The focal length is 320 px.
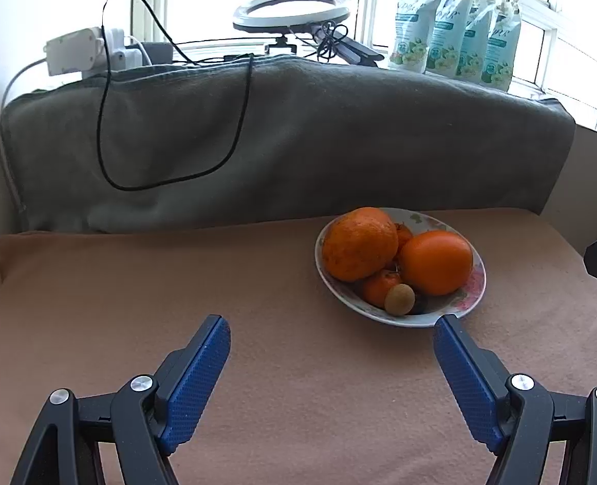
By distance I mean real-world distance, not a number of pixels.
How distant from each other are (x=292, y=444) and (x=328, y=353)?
0.085 m

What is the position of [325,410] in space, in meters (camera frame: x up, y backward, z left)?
(-0.125, -0.210, -0.017)

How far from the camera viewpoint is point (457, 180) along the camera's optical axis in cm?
37.9

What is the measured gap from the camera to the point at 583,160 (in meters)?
0.380

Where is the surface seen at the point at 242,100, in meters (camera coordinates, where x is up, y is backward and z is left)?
(0.140, -0.288, 0.058)

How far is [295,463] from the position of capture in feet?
0.577

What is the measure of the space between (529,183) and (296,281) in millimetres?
394

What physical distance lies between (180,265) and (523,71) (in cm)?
152.8

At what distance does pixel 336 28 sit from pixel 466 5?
258 mm

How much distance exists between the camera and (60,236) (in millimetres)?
331

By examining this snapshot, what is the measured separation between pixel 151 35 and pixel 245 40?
0.324m

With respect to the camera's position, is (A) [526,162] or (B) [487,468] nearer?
(B) [487,468]

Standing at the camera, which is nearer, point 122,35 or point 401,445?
point 401,445

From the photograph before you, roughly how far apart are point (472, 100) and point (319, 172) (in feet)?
0.689

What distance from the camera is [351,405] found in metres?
0.212

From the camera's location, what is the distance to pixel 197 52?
2.814ft

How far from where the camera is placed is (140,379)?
0.252 ft

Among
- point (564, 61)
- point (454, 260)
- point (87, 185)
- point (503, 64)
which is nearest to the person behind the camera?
point (454, 260)

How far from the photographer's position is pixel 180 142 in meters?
0.299

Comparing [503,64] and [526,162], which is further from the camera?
[503,64]

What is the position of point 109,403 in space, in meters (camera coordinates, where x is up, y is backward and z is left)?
(-0.045, -0.069, 0.055)

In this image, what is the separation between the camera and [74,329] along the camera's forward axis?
249 millimetres

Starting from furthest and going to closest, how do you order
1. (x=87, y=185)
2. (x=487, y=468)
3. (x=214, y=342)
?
(x=87, y=185)
(x=487, y=468)
(x=214, y=342)
